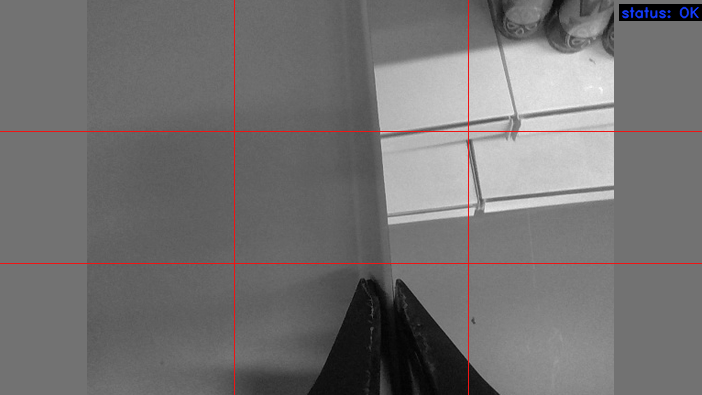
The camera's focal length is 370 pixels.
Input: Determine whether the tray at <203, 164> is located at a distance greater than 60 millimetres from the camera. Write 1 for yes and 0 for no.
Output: 1
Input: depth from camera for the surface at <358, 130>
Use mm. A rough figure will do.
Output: 116
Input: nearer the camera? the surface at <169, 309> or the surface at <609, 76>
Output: surface at <169, 309>
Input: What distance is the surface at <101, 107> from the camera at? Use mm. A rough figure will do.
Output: 138
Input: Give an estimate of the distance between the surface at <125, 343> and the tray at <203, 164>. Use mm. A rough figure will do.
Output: 61
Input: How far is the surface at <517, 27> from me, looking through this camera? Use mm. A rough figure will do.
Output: 538
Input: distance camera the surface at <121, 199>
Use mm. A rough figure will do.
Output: 127
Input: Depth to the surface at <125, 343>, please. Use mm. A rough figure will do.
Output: 111
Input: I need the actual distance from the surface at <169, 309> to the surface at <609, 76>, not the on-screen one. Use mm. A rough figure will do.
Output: 609
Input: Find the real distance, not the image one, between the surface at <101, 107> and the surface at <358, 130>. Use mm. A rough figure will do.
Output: 99
